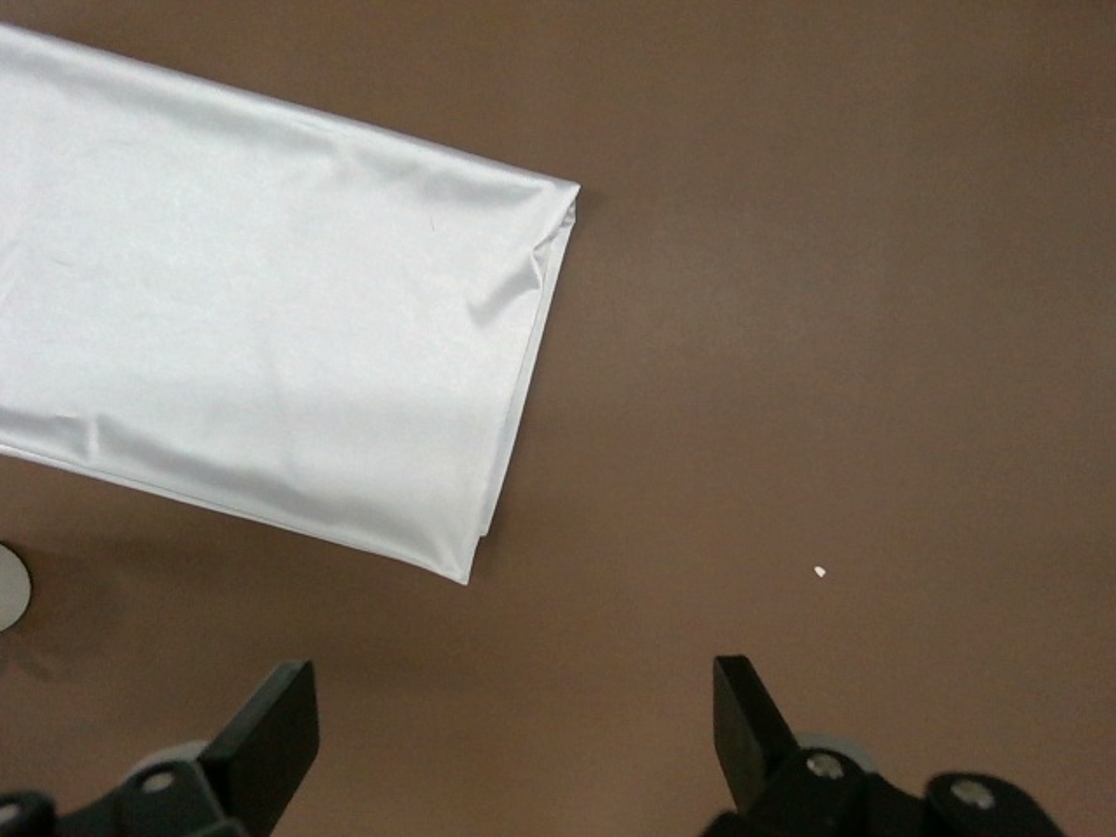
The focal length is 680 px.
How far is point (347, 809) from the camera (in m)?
0.619
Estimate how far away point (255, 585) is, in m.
0.596
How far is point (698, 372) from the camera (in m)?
0.574
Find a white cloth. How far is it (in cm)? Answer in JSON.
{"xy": [272, 306], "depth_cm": 56.6}
